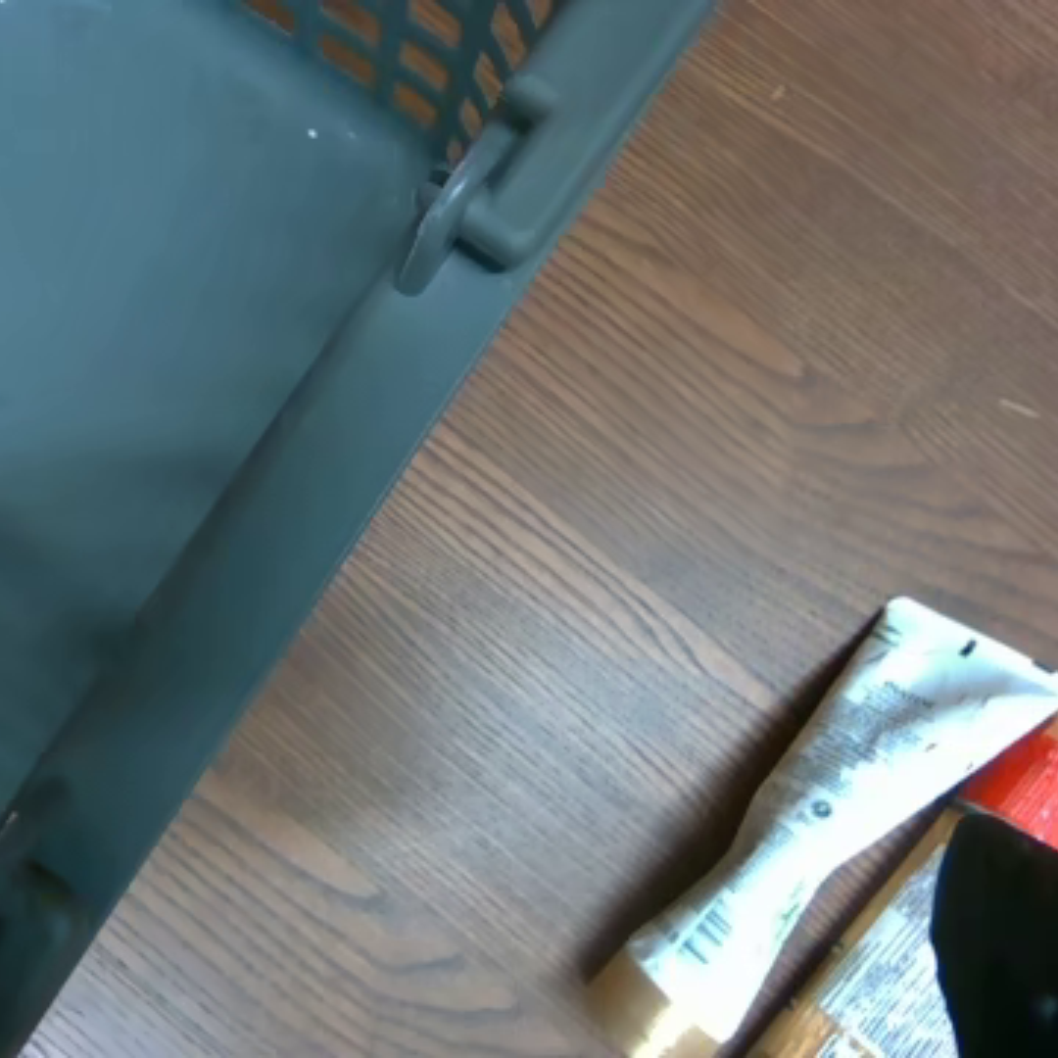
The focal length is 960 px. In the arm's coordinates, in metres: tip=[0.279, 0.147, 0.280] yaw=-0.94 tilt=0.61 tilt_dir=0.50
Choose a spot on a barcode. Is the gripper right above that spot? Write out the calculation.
Barcode: pixel (700, 944)
Spot straight below the gripper: (347, 724)
Offset right in the picture ≈ 0.125 m
Offset up in the picture ≈ -0.073 m
Picture right, in the arm's axes = (cos(yaw), sin(yaw)) = (cos(-0.94), sin(-0.94)) = (0.590, -0.808)
Picture up, in the arm's axes = (-sin(yaw), cos(yaw)) = (0.808, 0.590)
Move = offset right × picture right + offset up × picture up = 0.125 × (0.590, -0.808) + (-0.073) × (0.808, 0.590) = (0.015, -0.144) m
Target = tip + move = (0.279, 0.147) + (0.015, -0.144) = (0.294, 0.003) m
Length of the move = √(0.015² + (-0.144)²) = 0.145 m
Lined up (within 0.02 m)? 0.145 ≥ 0.02, so no
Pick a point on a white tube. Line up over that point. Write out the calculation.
White tube: pixel (936, 700)
Spot straight below the gripper: (347, 724)
Offset right in the picture ≈ 0.218 m
Offset up in the picture ≈ 0.013 m
Picture right, in the arm's axes = (cos(yaw), sin(yaw)) = (cos(-0.94), sin(-0.94)) = (0.590, -0.808)
Picture up, in the arm's axes = (-sin(yaw), cos(yaw)) = (0.808, 0.590)
Move = offset right × picture right + offset up × picture up = 0.218 × (0.590, -0.808) + 0.013 × (0.808, 0.590) = (0.139, -0.168) m
Target = tip + move = (0.279, 0.147) + (0.139, -0.168) = (0.418, -0.021) m
Length of the move = √(0.139² + (-0.168)²) = 0.218 m
Lined up already (within 0.02 m)? 0.218 ≥ 0.02, so no
